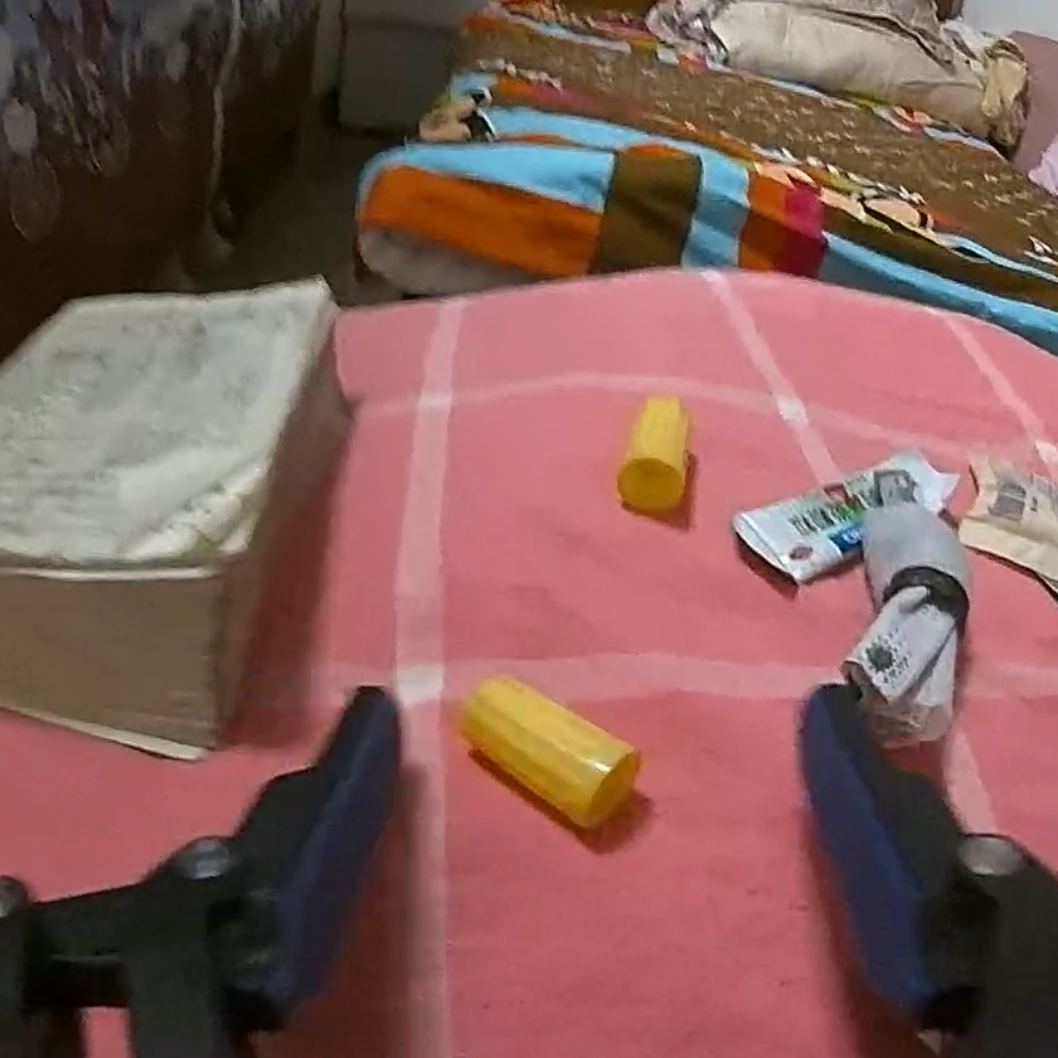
What is the true 3D distance from the toothpaste-like wrapper at column 805, row 535 to the striped blanket at column 567, row 110? (in cm)
Answer:
82.4 centimeters
Would you mind estimating how wide the yellow cap at column 553, row 752 is? (in cm)
Answer:
1.5 centimeters
Compare the toothpaste-like wrapper at column 805, row 535 with the striped blanket at column 567, row 110: which one is closer to the camera?
Answer:
the toothpaste-like wrapper
what is distance of the thick book at column 71, row 558 to the camera
(in cm)
Answer:
10.8 centimeters
Could you tell me how far apart the yellow cap at column 553, row 752 and the thick book at column 71, row 558 really are? (in cm)
Answer:
8.7 centimeters
